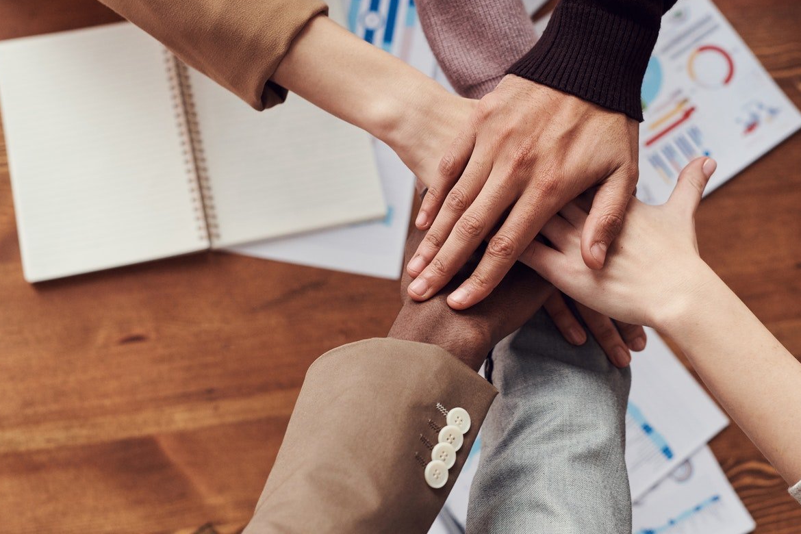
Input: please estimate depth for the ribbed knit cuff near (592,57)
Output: Around 806 millimetres.
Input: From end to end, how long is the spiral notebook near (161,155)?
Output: Probably 340 millimetres.
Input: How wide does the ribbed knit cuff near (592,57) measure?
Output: Around 86 millimetres across.
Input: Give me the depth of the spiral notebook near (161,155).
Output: It's 955 millimetres away.
